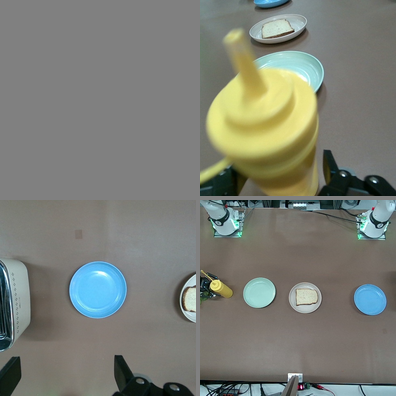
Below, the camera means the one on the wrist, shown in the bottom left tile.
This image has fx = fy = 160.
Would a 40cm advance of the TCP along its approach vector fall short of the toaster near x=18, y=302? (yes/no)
no
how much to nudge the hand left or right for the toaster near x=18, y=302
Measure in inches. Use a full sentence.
Laterally, the toaster near x=18, y=302 lies away from the gripper tips by 6.1in left.
